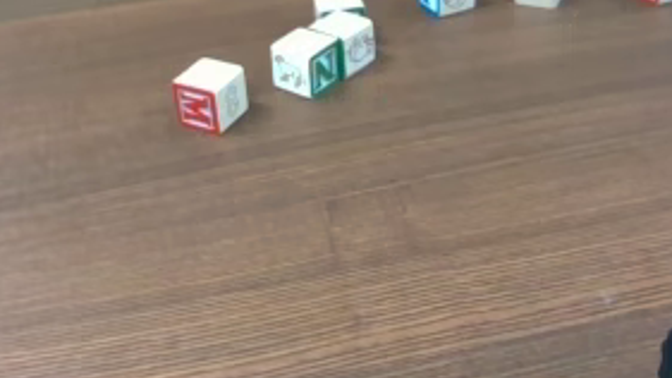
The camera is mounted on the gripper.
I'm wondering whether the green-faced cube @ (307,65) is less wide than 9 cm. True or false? True.
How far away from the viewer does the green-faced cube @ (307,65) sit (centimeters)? I'd estimate 45.9 cm.
